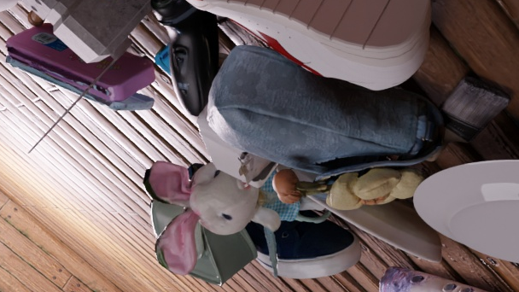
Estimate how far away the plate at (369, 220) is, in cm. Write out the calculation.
Opposite edges: (305, 198), (442, 258)
Actual size ~ 14.7 cm
Apparent size = sqrt((442 - 305)**2 + (258 - 198)**2) = 150 px
Focal length ~ 780 px
Depth = focal length * actual size / apparent size = 780 * 14.7 / 150 = 76.4 cm
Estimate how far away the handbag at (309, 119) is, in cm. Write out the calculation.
Opposite edges: (210, 87), (438, 153)
Actual size ~ 19.5 cm
Apparent size = sqrt((438 - 210)**2 + (153 - 87)**2) = 237 px
Depth = focal length * actual size / apparent size = 780 * 19.5 / 237 = 64.2 cm
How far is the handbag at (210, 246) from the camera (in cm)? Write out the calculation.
Opposite edges: (151, 219), (256, 257)
Actual size ~ 13.7 cm
Apparent size = sqrt((256 - 151)**2 + (257 - 219)**2) = 112 px
Depth = focal length * actual size / apparent size = 780 * 13.7 / 112 = 95.4 cm
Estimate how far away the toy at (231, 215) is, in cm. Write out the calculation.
Opposite edges: (171, 220), (324, 219)
Actual size ~ 16.4 cm
Apparent size = sqrt((324 - 171)**2 + (220 - 219)**2) = 153 px
Depth = focal length * actual size / apparent size = 780 * 16.4 / 153 = 83.6 cm
